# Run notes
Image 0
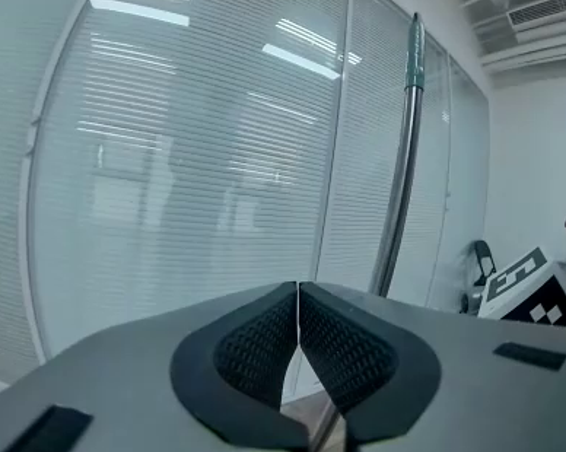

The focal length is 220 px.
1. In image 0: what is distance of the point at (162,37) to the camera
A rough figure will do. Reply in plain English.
Close to 0.48 m.
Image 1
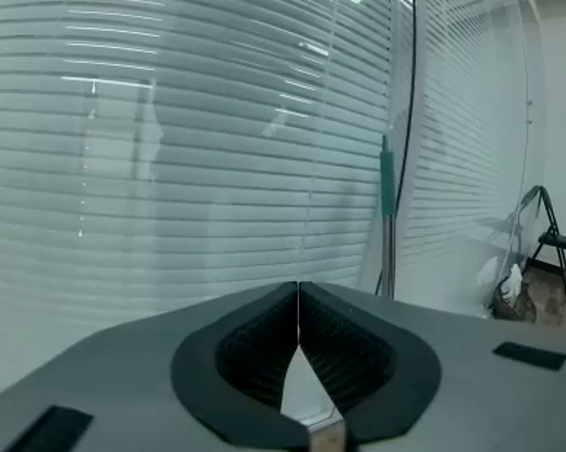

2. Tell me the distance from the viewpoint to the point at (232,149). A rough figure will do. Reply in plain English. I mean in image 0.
About 0.66 m.
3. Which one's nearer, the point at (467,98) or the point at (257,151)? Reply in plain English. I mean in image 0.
Closer: the point at (257,151)
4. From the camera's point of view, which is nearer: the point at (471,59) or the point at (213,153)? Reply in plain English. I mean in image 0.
Should be the point at (213,153).
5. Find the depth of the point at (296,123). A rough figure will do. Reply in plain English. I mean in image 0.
Its depth is about 0.73 m.
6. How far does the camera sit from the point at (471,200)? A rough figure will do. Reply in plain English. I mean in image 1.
Estimated at 0.49 m.
